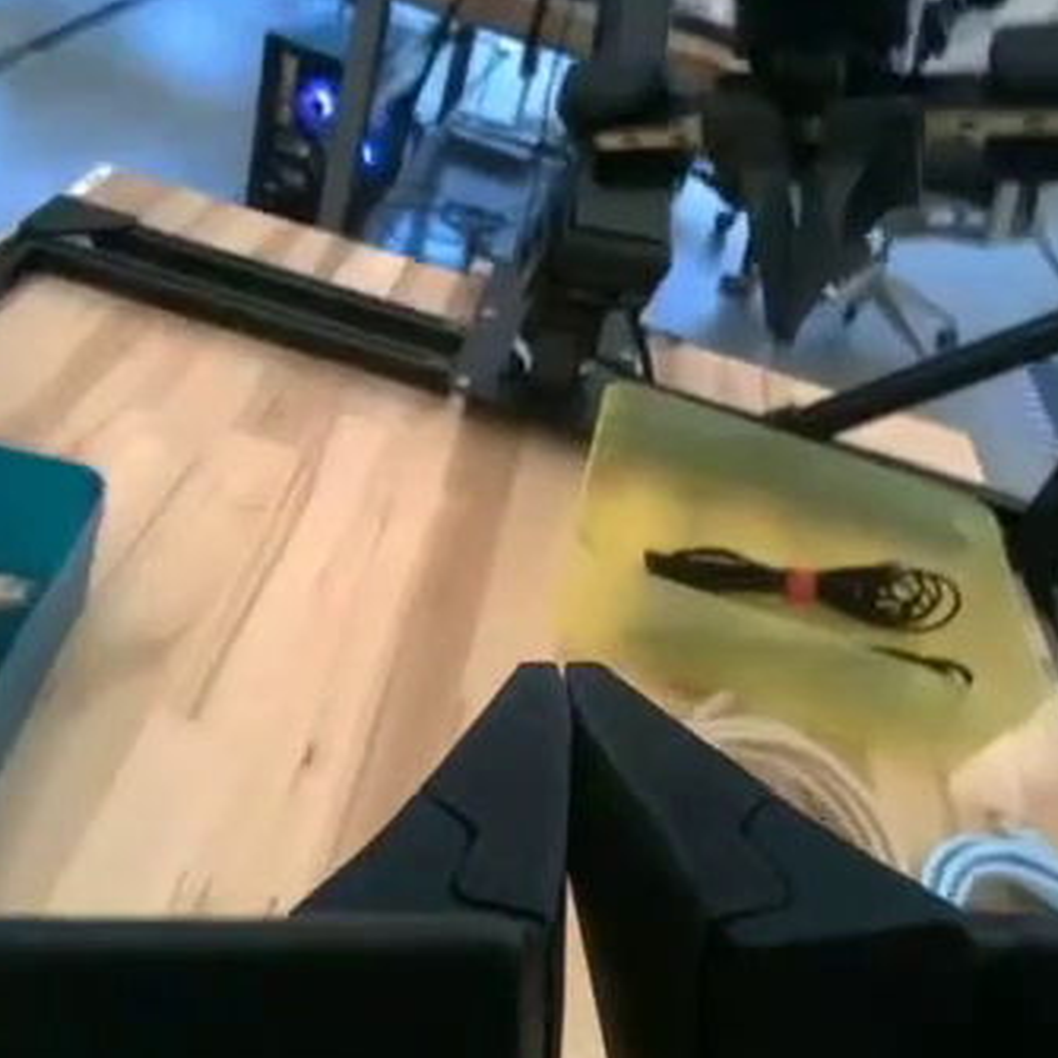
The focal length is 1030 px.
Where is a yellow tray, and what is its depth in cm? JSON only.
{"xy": [701, 479], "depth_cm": 68.1}
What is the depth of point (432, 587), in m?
0.568
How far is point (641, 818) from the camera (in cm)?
7.3
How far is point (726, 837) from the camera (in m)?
0.067
